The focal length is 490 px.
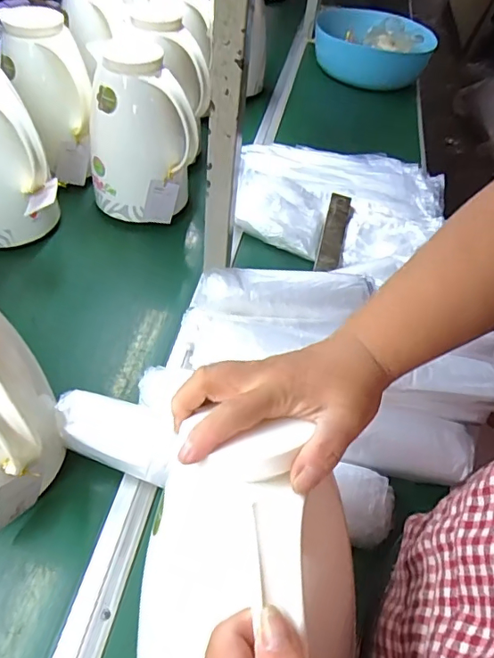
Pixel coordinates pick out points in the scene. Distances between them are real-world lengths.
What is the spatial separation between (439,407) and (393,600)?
0.291 metres

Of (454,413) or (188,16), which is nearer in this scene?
(454,413)

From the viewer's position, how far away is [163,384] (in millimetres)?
569

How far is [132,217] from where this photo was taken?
840 mm

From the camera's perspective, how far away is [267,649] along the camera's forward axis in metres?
0.225

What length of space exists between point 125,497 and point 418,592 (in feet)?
1.065

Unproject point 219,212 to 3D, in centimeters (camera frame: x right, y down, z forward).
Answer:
(-3.2, -13.8, 58.6)

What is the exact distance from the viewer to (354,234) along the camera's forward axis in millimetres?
844

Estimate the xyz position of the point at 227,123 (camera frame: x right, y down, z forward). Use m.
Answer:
(-0.020, -0.210, 0.504)

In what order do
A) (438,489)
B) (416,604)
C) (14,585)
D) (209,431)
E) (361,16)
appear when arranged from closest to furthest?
1. (209,431)
2. (416,604)
3. (14,585)
4. (438,489)
5. (361,16)

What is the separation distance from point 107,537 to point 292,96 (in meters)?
1.217

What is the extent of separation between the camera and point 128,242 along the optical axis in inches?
33.82

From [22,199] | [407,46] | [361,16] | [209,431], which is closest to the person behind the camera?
[209,431]

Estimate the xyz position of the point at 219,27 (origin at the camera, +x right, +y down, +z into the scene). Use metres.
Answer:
(-0.024, -0.268, 0.439)

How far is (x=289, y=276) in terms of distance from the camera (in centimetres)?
62.9

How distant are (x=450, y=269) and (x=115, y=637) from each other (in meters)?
0.426

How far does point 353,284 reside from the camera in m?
0.655

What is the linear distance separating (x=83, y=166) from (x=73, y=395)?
0.508 m

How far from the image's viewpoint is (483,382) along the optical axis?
591 mm

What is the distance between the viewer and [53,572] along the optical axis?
0.484m

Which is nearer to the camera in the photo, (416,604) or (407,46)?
(416,604)

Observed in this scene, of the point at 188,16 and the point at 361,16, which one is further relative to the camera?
the point at 361,16

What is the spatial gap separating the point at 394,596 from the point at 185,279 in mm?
667
